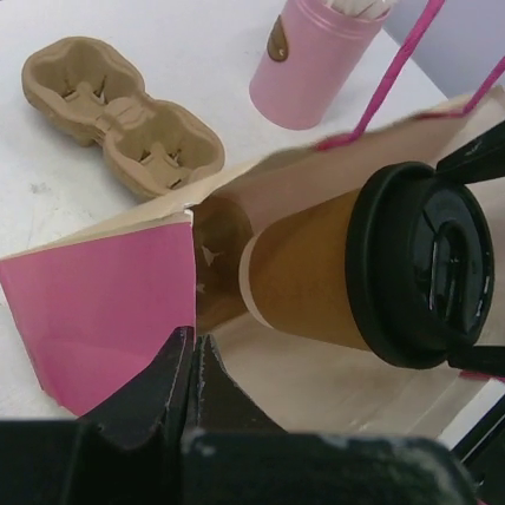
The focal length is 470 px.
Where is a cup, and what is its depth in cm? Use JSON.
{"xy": [319, 44], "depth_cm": 48.2}
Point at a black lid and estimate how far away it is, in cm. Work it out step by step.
Pixel: (418, 241)
Edges: (419, 163), (419, 368)
Size in pixels = 368 − 163 = 205 px
True size ≈ 8.0 cm
Distance from the camera = focal length × true size / size in pixels = 470 × 8.0 / 205 = 18.3 cm
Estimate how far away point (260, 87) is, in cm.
57.2
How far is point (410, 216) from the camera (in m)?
0.164
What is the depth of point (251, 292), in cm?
24.5
